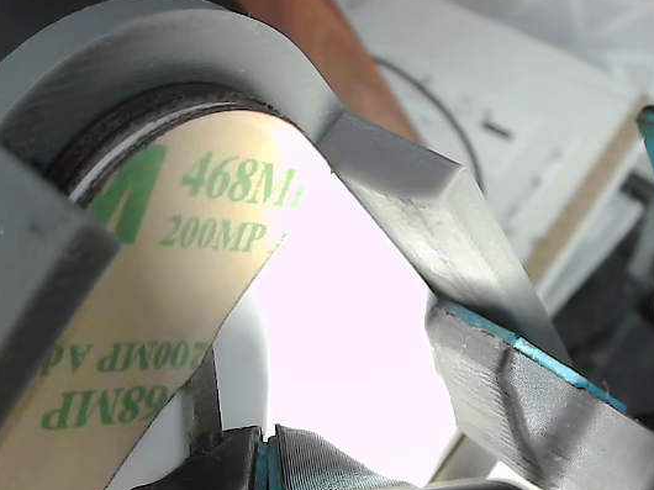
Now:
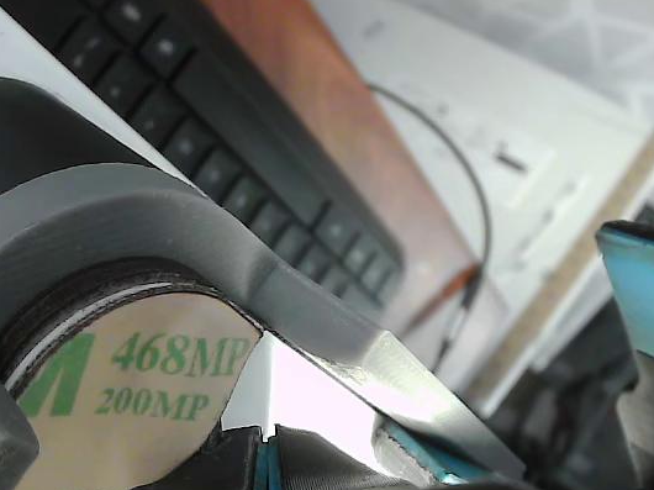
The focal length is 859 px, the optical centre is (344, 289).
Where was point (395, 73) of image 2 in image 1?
[379, 44]
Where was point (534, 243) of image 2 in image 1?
[523, 210]
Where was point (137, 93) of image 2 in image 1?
hidden
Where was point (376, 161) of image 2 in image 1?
[371, 117]
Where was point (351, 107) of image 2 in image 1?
[346, 62]
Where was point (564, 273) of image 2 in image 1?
[553, 239]
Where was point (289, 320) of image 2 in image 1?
[359, 160]
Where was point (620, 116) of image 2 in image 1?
[605, 83]
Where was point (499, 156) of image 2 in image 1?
[485, 123]
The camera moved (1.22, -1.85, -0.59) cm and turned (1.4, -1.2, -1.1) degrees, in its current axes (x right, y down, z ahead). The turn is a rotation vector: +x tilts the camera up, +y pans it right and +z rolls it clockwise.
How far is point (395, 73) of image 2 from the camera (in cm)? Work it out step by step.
Match in image 1: (379, 44)
Lens distortion: too large to triangulate
Depth by eye ≈ 178.3 cm
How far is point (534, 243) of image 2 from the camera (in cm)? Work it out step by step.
Match in image 1: (523, 210)
Lens distortion: small
With the camera's turn undone = (523, 210) rotated by (-1.4, 1.2, 1.1) degrees = (543, 234)
Disparity in x = 543 − 534 = 9 px, too small to triangulate
Depth by eye ≈ 159.7 cm
